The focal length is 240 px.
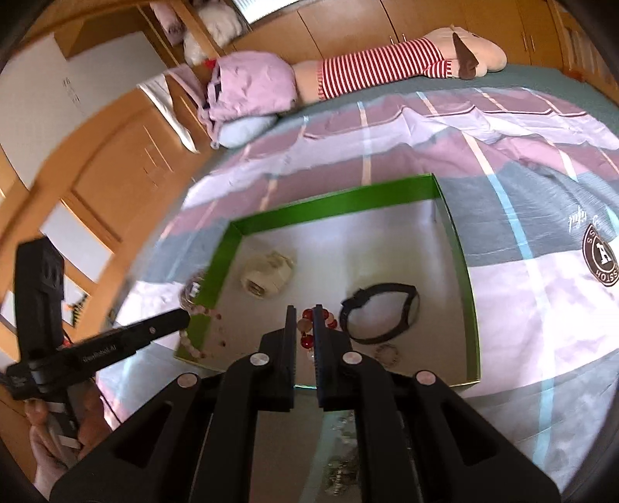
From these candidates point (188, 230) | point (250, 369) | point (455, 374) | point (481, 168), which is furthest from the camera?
point (188, 230)

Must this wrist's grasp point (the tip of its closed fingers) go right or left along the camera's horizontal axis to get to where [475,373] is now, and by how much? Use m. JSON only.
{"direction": "right", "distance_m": 0.102}

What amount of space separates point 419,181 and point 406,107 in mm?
349

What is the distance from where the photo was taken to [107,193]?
0.48 metres

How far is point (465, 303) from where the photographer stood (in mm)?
146

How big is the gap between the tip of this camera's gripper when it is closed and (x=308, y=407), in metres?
0.13

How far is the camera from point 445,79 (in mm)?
559

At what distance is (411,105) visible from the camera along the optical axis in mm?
486

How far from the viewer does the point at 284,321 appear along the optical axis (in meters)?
0.27

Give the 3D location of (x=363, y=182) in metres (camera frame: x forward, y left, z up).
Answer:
(0.370, -0.093, 0.115)

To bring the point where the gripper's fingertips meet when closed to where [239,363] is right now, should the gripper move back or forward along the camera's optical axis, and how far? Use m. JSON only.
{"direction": "back", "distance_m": 0.056}

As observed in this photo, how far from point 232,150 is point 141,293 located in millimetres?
618

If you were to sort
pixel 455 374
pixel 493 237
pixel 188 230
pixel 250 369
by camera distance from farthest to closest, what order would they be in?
pixel 188 230 > pixel 493 237 > pixel 455 374 > pixel 250 369

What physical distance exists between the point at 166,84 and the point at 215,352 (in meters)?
0.92

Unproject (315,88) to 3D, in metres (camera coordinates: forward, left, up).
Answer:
(0.758, -0.037, 0.630)

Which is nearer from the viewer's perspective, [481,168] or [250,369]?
[250,369]

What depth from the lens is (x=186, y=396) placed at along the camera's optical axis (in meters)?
0.06

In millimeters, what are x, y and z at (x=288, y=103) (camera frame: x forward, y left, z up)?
(712, 62, 520)

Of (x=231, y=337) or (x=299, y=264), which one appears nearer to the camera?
(x=231, y=337)

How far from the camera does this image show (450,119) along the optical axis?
38.8 centimetres

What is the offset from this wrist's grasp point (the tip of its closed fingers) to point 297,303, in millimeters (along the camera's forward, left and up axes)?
(147, 11, -23)

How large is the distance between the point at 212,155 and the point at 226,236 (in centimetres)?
70.8

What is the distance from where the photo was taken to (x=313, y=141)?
56.0 centimetres

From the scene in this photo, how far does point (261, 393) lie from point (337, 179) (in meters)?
0.39

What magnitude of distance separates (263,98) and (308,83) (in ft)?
0.69

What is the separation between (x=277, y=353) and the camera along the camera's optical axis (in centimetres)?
8.2

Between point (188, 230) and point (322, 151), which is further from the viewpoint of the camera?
point (188, 230)
